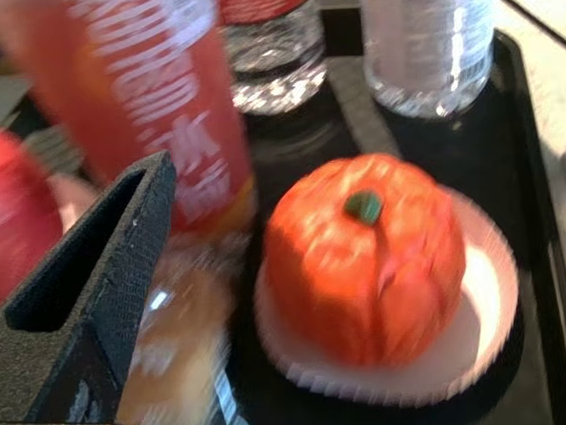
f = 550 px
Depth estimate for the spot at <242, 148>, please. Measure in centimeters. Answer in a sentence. Along the camera's viewing axis, the spot at <242, 148> is 24.1 cm out.
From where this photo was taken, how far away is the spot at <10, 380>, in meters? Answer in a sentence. The camera is separated from the spot at <10, 380> by 0.071 m.
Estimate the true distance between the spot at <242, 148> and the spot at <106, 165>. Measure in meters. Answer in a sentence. Going straight from the spot at <242, 148> to the spot at <106, 165> covers 0.058 m.
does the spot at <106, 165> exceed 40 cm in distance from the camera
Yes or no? No
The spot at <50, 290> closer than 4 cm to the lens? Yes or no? No
